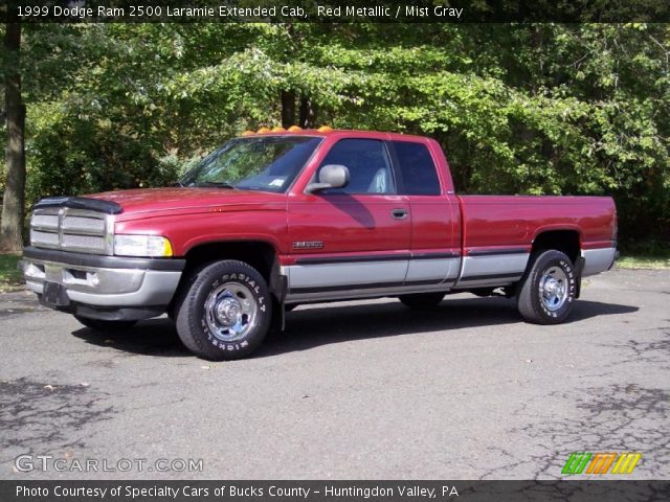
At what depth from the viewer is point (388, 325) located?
30.2 ft

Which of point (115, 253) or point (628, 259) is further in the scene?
point (628, 259)

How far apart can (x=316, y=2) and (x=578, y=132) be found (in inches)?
283

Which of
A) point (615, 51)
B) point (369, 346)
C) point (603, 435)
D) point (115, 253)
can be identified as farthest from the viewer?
point (615, 51)

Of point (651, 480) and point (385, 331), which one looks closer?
point (651, 480)

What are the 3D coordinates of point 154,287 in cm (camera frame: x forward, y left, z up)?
(658, 142, -28)

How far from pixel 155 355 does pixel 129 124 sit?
10.6 meters

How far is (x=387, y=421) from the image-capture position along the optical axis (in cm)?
544

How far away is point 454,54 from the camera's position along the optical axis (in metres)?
17.5

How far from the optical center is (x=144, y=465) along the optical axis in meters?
4.50

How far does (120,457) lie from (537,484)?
2266 millimetres

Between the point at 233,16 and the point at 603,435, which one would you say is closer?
the point at 603,435

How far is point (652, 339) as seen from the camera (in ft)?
28.5

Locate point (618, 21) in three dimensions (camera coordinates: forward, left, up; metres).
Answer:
(19.75, -6.67, 5.41)

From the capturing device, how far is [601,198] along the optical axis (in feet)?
32.8

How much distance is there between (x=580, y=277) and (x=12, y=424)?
677cm

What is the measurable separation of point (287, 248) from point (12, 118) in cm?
1063

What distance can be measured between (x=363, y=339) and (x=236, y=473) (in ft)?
13.1

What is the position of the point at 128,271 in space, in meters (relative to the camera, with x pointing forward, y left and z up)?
(6.51, 1.60, -0.16)

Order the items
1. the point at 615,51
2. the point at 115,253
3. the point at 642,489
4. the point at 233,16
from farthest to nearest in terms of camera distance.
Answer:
1. the point at 615,51
2. the point at 233,16
3. the point at 115,253
4. the point at 642,489

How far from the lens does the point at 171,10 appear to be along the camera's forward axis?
594 inches

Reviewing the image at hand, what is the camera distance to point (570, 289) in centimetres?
964

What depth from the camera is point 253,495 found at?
4172 millimetres
